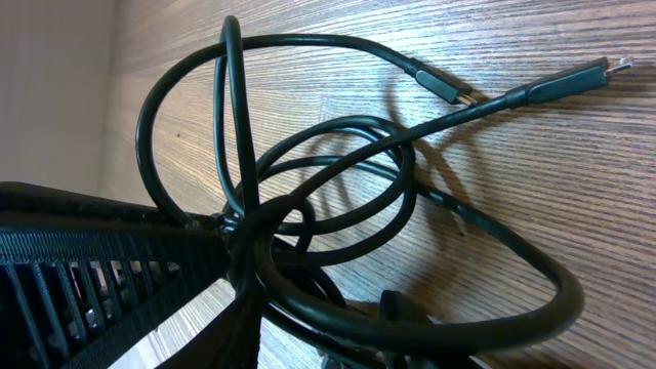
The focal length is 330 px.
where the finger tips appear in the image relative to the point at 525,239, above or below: Below.
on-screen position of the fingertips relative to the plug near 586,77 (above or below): Below.
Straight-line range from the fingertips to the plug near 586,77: 10.9 cm.
